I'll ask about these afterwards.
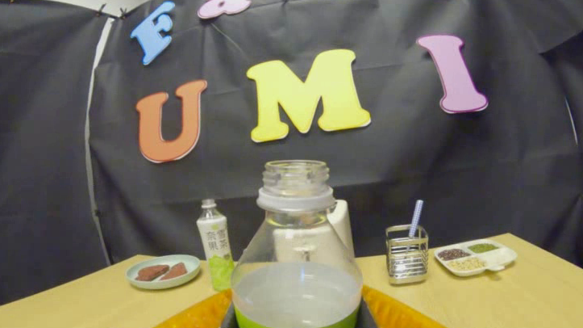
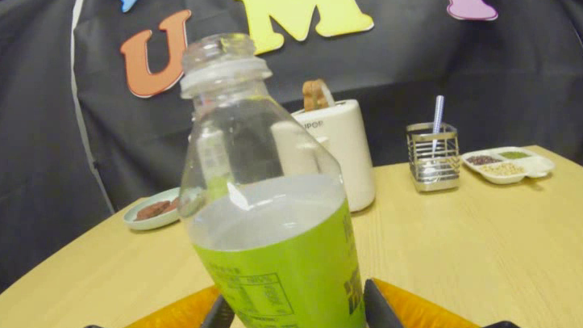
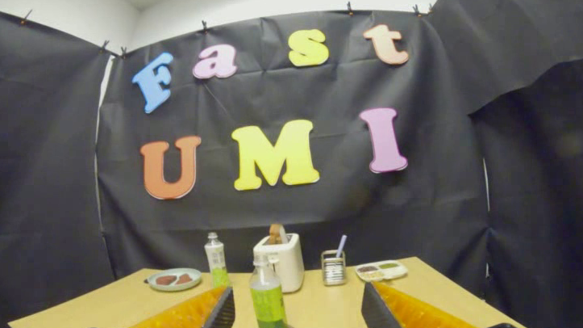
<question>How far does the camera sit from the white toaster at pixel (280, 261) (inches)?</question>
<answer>25.6 inches</answer>
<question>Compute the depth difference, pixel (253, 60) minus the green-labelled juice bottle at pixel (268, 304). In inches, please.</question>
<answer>29.2 inches</answer>
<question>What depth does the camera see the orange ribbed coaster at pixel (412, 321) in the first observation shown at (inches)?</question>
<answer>3.3 inches</answer>
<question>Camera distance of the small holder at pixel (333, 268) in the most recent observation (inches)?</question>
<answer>26.9 inches</answer>
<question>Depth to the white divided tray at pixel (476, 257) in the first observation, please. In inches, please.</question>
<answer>14.5 inches</answer>
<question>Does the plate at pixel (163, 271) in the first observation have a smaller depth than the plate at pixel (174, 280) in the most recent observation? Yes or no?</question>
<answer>yes</answer>
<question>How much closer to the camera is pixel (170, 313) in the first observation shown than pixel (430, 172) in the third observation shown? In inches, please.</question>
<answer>25.0 inches</answer>
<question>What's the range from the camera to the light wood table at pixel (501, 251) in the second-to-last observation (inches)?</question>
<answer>6.7 inches</answer>
